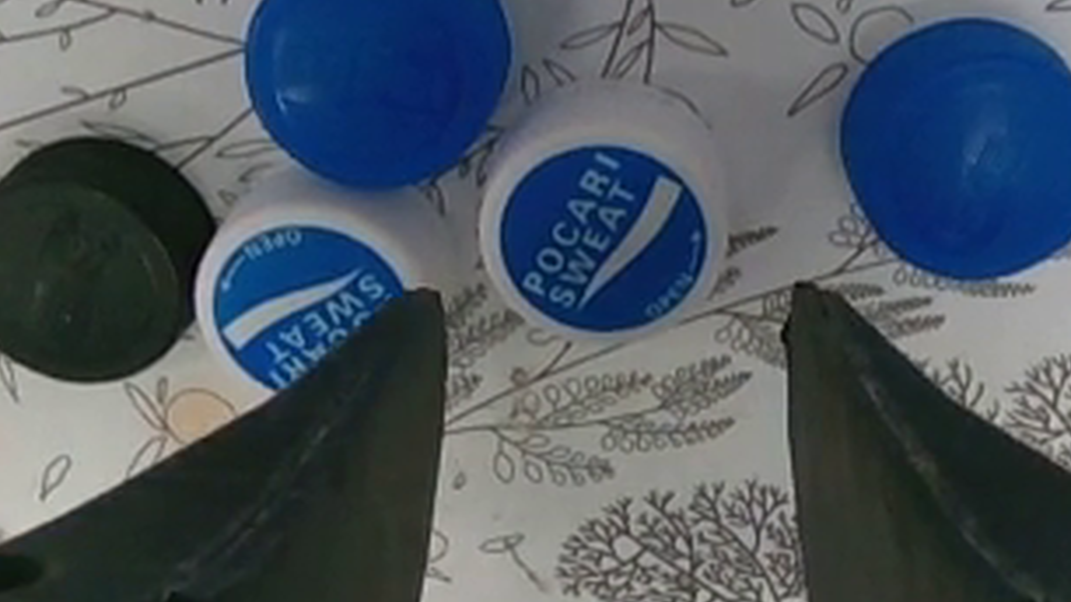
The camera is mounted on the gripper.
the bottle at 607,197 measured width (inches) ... 1
